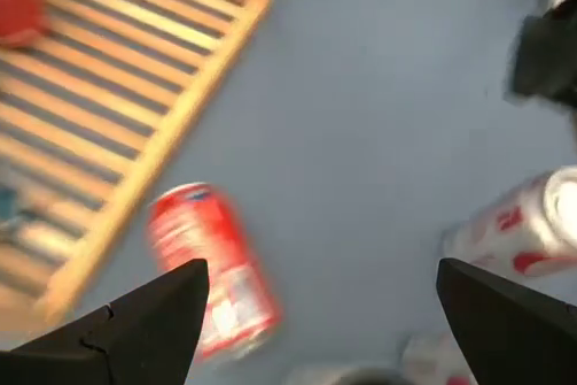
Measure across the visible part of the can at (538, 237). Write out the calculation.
True span ≈ 6.5 cm
Opposite edges: (521, 185), (550, 272)
Span in the image = sqrt((550 - 521)^2 + (272 - 185)^2) = 92 px
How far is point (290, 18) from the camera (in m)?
0.42
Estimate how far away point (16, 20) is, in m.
0.32
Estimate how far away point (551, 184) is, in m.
0.25
